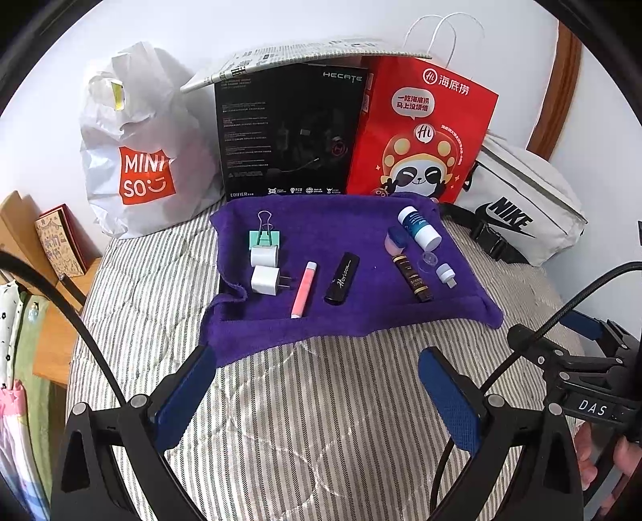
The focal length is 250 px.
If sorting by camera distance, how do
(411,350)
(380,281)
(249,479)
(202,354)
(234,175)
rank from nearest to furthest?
1. (202,354)
2. (249,479)
3. (411,350)
4. (380,281)
5. (234,175)

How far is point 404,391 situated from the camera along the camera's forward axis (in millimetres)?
235

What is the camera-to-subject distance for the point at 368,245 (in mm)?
353

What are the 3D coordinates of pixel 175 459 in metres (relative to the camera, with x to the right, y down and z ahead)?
(-0.142, 0.183, 0.166)

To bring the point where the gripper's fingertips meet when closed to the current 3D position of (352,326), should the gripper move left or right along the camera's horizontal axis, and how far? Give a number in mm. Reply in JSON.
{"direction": "right", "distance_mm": 38}

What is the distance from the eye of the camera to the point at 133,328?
0.245 m

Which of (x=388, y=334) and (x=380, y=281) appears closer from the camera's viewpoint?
(x=388, y=334)

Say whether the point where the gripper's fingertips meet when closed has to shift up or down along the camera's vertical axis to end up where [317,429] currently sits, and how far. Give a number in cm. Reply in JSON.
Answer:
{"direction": "down", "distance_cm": 11.3}

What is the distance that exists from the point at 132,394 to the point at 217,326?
0.467 feet

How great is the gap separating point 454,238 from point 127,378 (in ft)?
1.793

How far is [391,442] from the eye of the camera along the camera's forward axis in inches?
7.87

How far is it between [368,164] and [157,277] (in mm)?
359

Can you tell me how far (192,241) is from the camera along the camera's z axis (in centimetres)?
33.8

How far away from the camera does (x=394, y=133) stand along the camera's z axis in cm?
31.4

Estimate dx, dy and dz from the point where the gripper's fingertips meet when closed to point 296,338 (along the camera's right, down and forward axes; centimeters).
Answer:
(-2.1, 3.1, 12.5)

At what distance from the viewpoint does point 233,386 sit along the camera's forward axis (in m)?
0.225

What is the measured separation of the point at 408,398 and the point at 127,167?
1.464 ft

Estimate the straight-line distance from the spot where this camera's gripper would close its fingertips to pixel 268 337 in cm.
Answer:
12.5

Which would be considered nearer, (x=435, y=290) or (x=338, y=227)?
(x=435, y=290)

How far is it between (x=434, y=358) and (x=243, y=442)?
0.198 metres

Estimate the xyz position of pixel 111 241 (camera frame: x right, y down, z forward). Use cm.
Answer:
(-36.6, -6.5, 32.4)

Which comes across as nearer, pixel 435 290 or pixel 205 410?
pixel 205 410

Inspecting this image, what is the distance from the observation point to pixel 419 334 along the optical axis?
0.277 meters

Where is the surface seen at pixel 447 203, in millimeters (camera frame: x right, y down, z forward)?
(258, -145, 418)

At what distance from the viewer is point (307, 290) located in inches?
11.02

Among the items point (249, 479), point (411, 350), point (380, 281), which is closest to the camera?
point (249, 479)

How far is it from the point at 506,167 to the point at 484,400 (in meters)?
0.467
